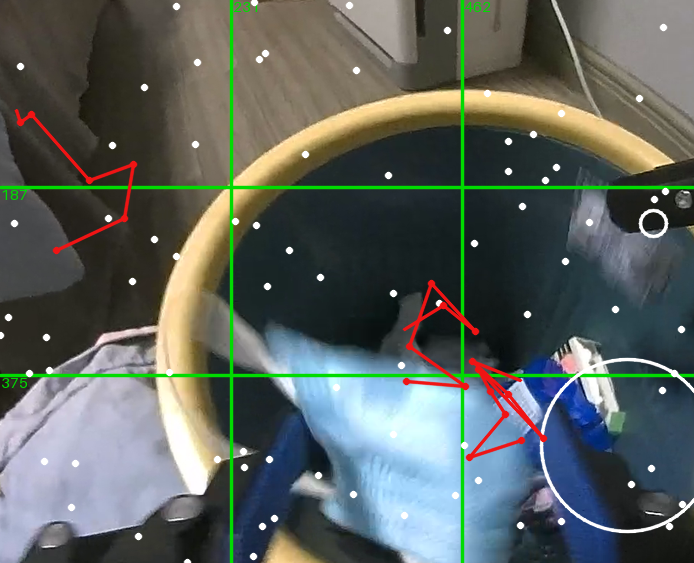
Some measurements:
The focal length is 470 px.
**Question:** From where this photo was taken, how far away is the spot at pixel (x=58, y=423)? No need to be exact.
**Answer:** 19 centimetres.

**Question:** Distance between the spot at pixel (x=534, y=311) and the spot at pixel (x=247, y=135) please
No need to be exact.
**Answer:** 53 centimetres.

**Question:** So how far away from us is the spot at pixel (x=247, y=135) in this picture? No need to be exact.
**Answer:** 70 centimetres.

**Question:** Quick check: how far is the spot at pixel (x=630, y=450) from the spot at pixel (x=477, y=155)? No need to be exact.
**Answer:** 20 centimetres.

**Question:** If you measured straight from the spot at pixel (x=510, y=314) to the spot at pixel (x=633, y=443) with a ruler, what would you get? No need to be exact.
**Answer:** 14 centimetres.

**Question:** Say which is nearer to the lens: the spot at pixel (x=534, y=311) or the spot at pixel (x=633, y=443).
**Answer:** The spot at pixel (x=633, y=443).

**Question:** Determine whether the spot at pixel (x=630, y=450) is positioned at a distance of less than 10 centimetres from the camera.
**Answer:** No.

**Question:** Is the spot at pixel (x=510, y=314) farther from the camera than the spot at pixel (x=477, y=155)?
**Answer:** Yes.

